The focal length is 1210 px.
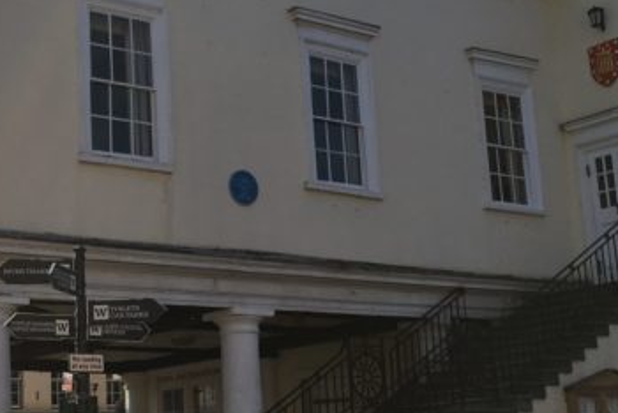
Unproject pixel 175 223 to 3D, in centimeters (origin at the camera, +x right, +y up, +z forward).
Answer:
(-166, -21, 1504)

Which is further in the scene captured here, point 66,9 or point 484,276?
point 484,276

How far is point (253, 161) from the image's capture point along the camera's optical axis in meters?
16.1

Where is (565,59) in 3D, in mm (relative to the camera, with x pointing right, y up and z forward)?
(4266, 2462, 20591)

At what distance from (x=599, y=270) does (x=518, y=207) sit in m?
1.56

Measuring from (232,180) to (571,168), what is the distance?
6.94m

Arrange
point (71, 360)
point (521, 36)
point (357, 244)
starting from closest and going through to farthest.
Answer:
point (71, 360) → point (357, 244) → point (521, 36)

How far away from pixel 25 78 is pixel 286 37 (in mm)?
4295

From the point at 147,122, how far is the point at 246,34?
214cm

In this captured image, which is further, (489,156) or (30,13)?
(489,156)

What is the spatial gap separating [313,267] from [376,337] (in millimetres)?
3348

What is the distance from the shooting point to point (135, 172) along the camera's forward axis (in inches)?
583

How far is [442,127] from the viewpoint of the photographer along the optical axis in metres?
18.5

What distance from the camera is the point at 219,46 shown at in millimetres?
16104

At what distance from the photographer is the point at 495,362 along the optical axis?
16062 millimetres

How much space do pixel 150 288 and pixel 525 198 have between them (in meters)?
7.46

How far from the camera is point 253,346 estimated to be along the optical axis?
15475 mm

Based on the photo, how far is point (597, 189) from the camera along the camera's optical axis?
65.4 feet

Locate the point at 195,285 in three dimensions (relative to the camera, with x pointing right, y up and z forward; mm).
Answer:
(-1411, -973, 14963)

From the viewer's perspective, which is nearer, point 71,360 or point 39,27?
point 71,360

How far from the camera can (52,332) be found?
9.58 m

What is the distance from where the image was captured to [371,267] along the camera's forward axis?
1679 cm

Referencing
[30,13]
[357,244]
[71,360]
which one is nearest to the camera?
[71,360]
